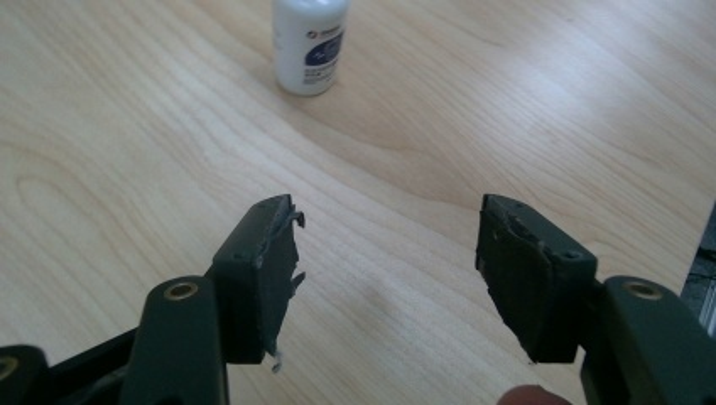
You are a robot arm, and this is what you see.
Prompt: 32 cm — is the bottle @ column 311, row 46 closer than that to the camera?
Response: Yes.

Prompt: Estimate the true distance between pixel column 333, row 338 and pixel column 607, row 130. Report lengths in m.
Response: Around 0.191 m.

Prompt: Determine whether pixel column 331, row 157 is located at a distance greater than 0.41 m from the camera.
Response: No.

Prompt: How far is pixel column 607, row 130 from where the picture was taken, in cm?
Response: Around 20.9 cm.

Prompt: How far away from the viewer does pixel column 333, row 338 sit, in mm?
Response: Around 143 mm.

